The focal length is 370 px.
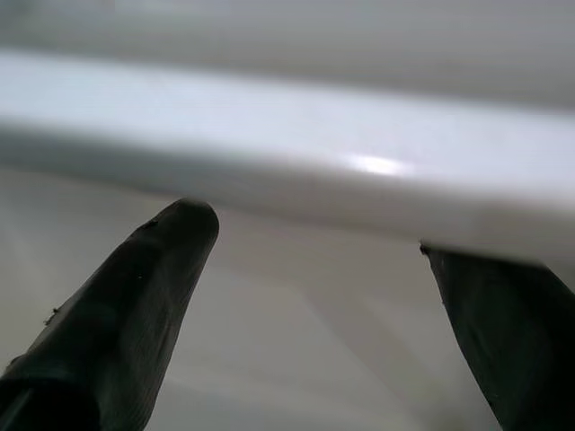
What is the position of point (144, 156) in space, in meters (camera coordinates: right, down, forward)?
(-0.027, -0.010, 0.071)

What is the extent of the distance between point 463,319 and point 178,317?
0.06m

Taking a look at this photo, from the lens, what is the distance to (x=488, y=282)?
0.07m

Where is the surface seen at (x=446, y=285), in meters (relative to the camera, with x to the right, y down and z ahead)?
(0.036, 0.017, 0.082)

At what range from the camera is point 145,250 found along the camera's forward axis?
2.78 inches

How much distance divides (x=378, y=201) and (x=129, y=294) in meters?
0.05

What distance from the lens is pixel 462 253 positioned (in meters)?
0.08

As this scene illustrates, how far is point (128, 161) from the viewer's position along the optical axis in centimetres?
7.2

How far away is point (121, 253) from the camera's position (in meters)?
0.07

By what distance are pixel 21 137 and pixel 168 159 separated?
1.30 inches

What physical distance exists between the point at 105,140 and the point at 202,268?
0.04m

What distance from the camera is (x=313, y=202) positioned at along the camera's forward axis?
72mm

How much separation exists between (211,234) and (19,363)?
0.05 meters

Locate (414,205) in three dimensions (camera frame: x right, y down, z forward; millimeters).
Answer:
(24, -1, 67)

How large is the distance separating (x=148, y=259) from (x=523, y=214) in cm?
6.8

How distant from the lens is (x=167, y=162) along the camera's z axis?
70 millimetres

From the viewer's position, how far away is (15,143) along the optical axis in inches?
3.02

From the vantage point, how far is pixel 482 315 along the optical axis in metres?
0.07
